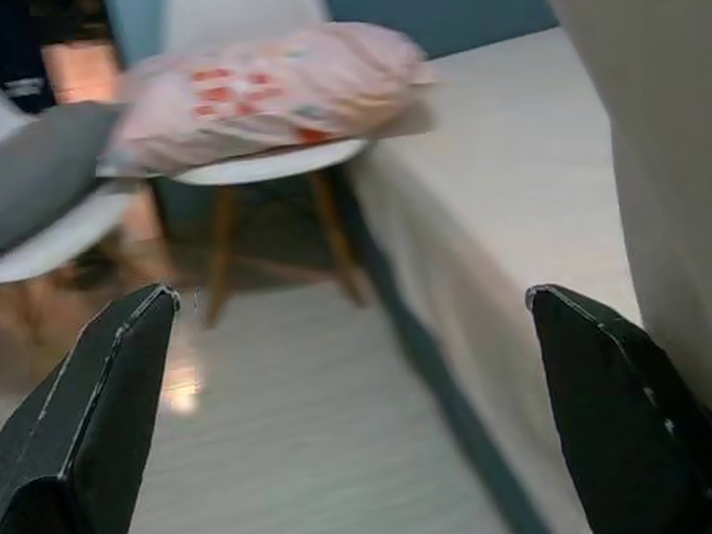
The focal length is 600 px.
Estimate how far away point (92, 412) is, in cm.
7.2
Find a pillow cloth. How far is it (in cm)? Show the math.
Location: (327, 81)
Edge pixels: (122, 123), (424, 63)
Size in pixels = √((424 − 122)² + (123 − 63)²) = 308 px
True size ≈ 56.2 cm
Distance = focal length × true size / size in pixels = 600 × 56.2 / 308 = 109.5 cm
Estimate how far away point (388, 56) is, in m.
1.081
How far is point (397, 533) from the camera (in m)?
0.939
